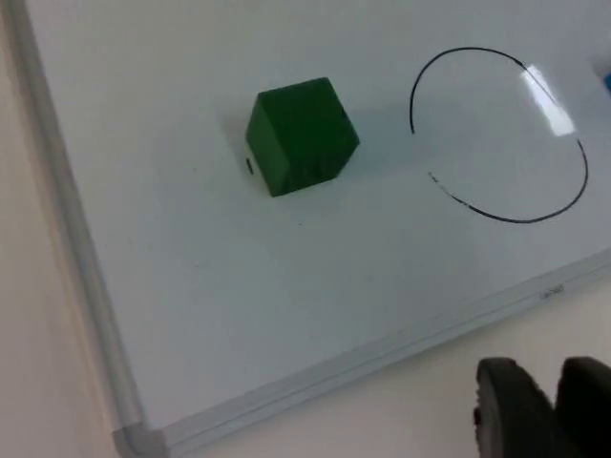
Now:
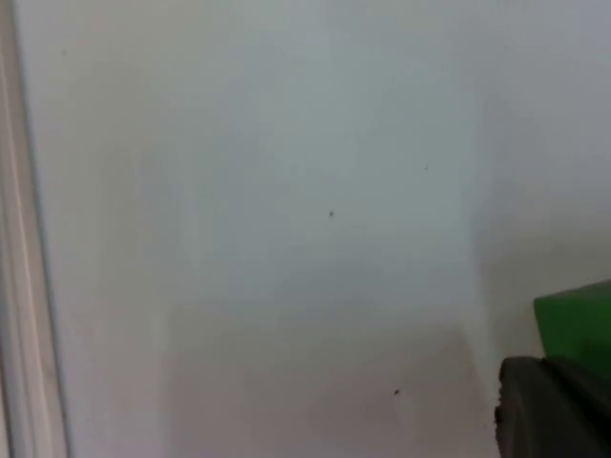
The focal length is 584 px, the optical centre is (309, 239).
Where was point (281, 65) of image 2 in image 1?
[134, 72]
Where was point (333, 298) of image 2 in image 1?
[166, 145]
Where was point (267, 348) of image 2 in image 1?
[143, 163]
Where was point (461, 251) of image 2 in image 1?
[215, 126]
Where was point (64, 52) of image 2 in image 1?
[53, 77]
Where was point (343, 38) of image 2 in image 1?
[156, 61]
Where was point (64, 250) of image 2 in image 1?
[64, 138]
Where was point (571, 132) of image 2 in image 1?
[255, 82]
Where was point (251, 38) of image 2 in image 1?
[121, 65]
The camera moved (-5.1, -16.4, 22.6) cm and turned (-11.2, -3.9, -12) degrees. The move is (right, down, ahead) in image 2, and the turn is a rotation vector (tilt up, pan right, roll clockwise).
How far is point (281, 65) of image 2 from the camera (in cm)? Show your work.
In image 1: (134, 72)
Lens distortion: small
With the camera's turn undone = (134, 72) rotated by (11.2, 3.9, 12) degrees = (217, -88)
Disparity in y = -88 − 65 = -153 px
Pixels from centre = -88 − 239 = -327 px
Depth = (focal length × move down − pixels from centre × move ahead) / disparity = (584 × (-16.4) − (-327) × 22.6) / (-153) = (-9577.6 − (-7390.2)) / (-153) = -2187.4 / (-153) = 14.3 cm
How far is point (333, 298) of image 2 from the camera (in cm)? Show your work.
In image 1: (166, 145)
Lens distortion: small
With the camera's turn undone = (166, 145) rotated by (11.2, 3.9, 12) degrees = (236, 0)
Disparity in y = 0 − 298 = -298 px
Pixels from centre = 0 − 239 = -239 px
Depth = (focal length × move down − pixels from centre × move ahead) / disparity = (584 × (-16.4) − (-239) × 22.6) / (-298) = (-9577.6 − (-5401.4)) / (-298) = -4176.2 / (-298) = 14.0 cm
